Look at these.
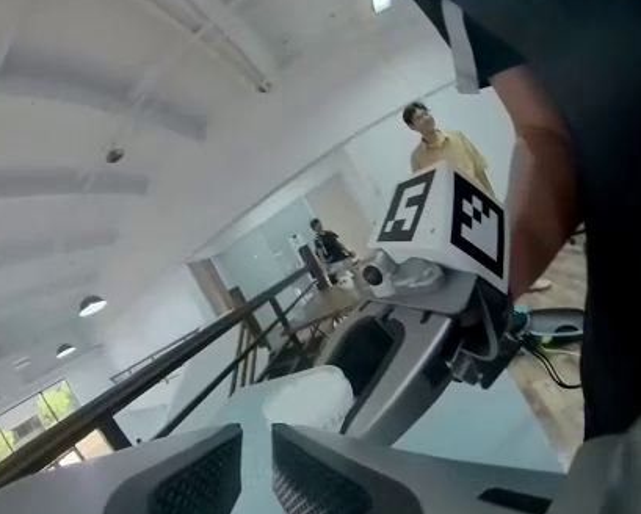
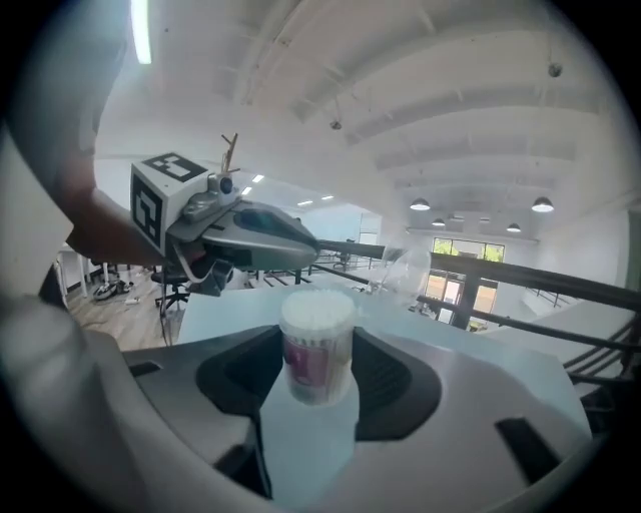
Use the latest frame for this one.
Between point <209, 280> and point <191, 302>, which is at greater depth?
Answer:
Point <191, 302>.
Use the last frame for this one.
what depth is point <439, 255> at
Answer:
0.61m.
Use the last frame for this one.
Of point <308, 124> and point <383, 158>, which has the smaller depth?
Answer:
Point <308, 124>.
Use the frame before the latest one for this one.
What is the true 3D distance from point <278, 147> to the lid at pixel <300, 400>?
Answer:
3.72m.
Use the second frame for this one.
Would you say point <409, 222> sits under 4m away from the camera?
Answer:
No.
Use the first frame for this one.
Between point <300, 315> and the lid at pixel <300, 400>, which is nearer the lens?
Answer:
The lid at pixel <300, 400>.
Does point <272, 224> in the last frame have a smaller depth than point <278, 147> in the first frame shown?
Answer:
Yes.
